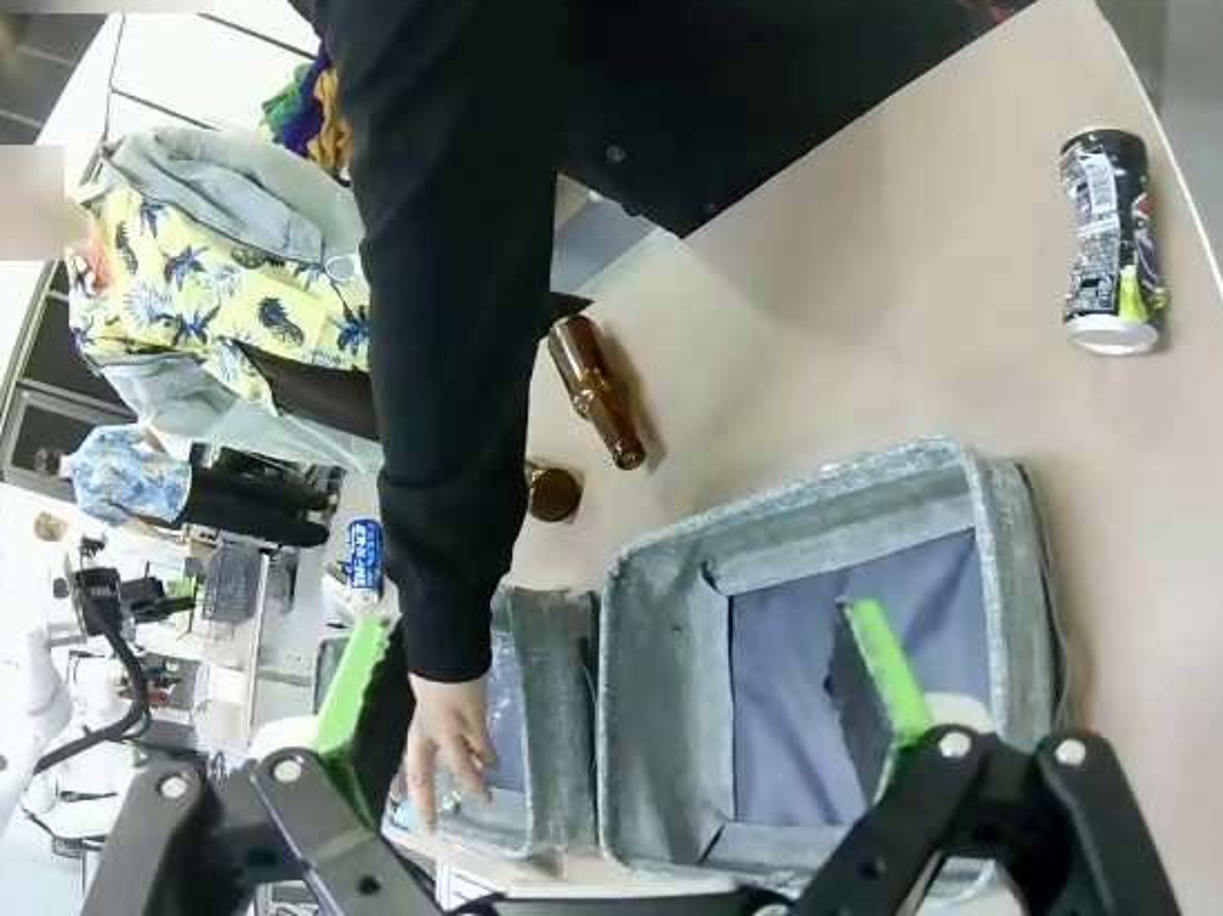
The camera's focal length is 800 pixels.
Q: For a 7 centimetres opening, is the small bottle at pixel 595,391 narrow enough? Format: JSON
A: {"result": true}
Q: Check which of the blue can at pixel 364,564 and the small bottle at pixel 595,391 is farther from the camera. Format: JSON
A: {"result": "blue can"}
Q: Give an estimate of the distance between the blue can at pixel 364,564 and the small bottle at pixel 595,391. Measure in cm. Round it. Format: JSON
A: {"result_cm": 64}
